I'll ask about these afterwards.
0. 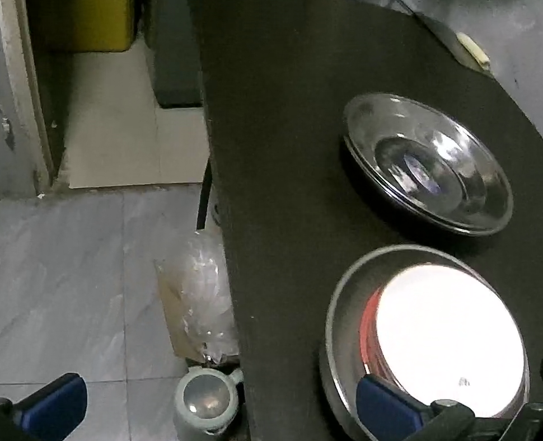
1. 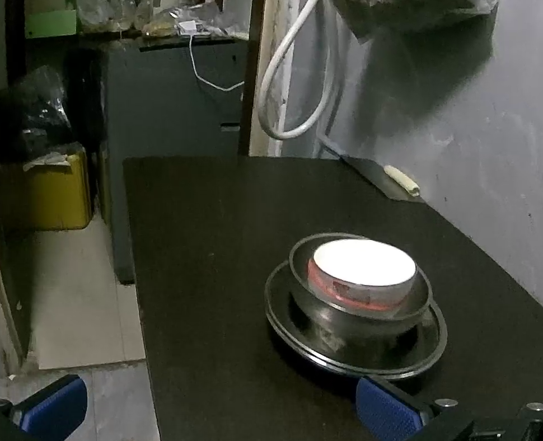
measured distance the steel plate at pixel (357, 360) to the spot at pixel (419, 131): 20.6 inches.
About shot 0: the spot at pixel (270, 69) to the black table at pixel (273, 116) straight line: 3.4 inches.
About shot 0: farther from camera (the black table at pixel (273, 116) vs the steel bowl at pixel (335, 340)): The black table.
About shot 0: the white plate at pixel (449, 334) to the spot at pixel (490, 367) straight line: 1.1 inches.
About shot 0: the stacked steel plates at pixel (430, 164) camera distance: 14.5 inches.
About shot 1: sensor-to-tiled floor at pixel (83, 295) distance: 57.0 inches.
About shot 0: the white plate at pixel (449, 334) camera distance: 7.3 inches.
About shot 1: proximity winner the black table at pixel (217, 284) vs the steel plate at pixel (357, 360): The steel plate.
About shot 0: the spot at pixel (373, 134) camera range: 14.3 inches.
